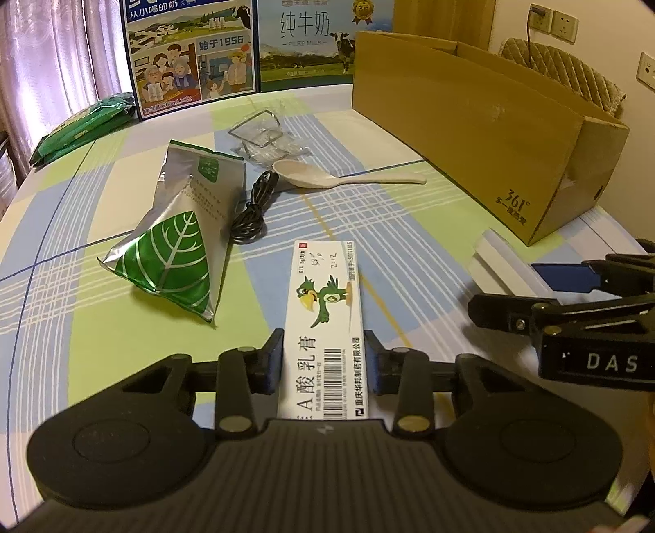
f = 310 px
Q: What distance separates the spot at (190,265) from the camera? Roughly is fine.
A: 0.18m
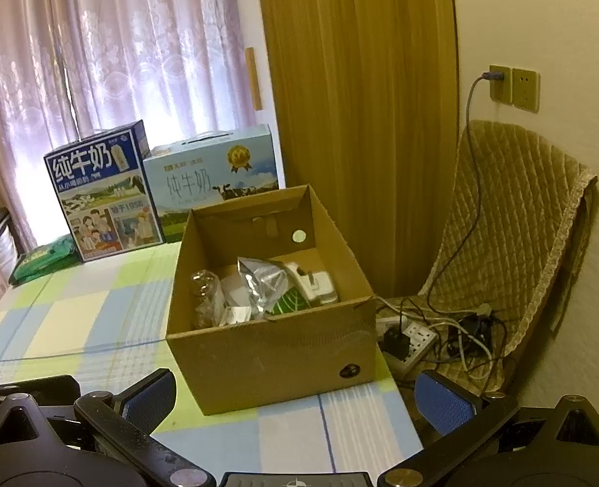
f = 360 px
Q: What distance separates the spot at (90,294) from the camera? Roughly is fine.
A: 0.65m
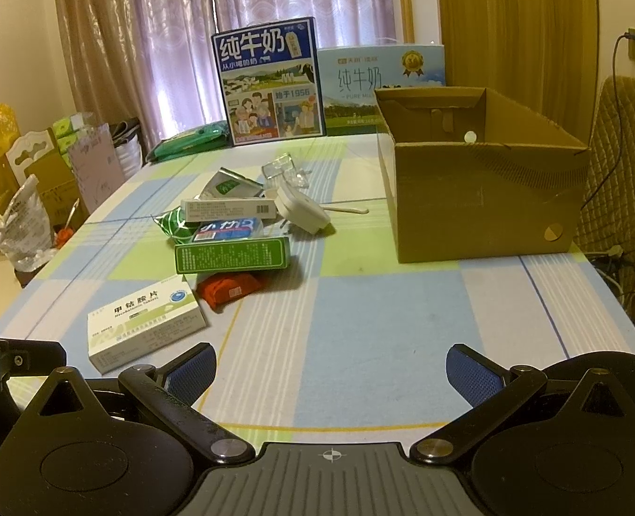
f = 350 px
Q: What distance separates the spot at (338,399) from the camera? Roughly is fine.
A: 0.25m
